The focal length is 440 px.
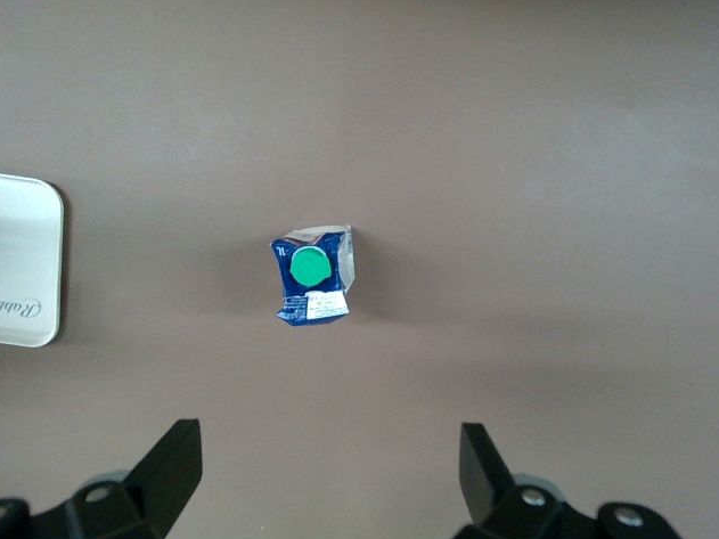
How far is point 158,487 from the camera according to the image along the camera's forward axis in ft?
0.391

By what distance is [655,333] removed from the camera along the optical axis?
0.578m

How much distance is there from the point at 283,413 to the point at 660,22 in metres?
0.683

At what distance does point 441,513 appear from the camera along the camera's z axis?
619mm

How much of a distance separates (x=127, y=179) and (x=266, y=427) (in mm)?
375

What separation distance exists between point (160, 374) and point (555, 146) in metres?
0.596

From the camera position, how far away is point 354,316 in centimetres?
58.0

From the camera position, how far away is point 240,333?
587 millimetres

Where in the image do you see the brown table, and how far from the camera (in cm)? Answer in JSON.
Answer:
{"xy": [544, 169], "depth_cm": 55.0}

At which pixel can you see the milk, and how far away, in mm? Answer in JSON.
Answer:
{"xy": [312, 277], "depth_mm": 372}

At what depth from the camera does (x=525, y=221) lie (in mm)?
560

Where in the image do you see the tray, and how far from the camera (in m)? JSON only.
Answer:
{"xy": [25, 258], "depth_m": 0.571}

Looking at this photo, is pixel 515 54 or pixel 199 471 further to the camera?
pixel 515 54

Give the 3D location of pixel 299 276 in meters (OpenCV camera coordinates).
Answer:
(-0.051, 0.006, 0.374)

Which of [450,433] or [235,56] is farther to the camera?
[450,433]

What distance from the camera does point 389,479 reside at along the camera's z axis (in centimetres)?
61.3

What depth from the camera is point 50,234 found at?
0.566m

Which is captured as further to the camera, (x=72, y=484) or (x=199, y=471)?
(x=72, y=484)

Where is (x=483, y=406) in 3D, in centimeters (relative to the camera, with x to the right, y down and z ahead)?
(16.9, 18.6, 59.5)

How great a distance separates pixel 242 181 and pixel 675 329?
60.0cm
